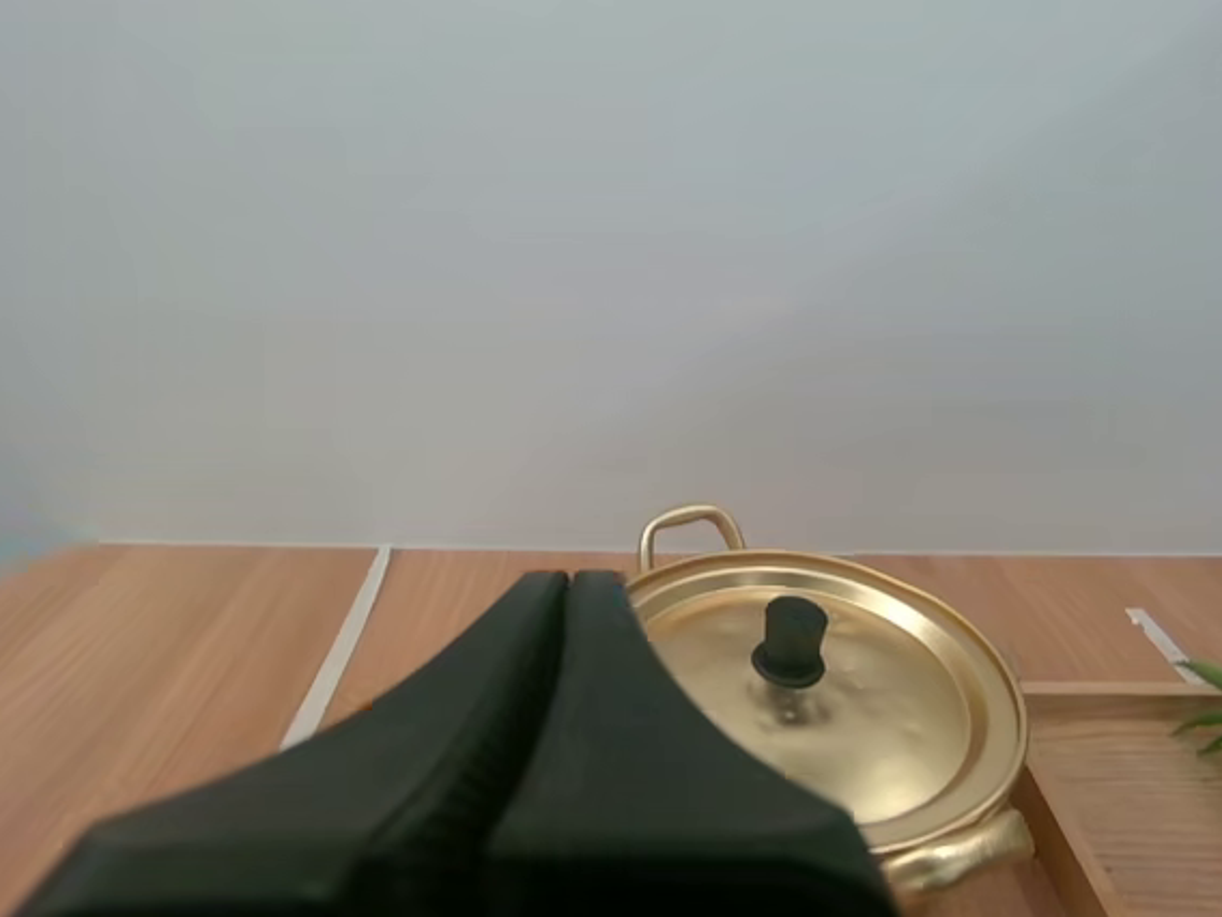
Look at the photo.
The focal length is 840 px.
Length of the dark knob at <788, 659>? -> Roughly 3.2 centimeters
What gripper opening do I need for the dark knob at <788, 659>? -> Roughly 2.1 centimeters
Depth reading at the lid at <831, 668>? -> Roughly 31.9 centimeters
